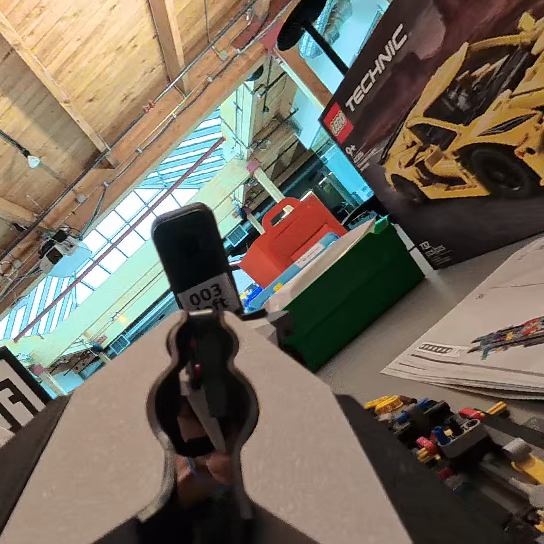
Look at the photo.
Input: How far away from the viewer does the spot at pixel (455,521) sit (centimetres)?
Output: 6.6 centimetres
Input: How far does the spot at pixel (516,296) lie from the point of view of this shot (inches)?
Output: 14.9 inches
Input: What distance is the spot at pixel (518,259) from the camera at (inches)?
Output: 17.8 inches
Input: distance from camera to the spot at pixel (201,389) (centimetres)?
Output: 15.9 centimetres
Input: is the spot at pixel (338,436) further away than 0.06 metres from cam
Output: yes
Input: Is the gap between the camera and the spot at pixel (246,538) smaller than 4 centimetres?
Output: no
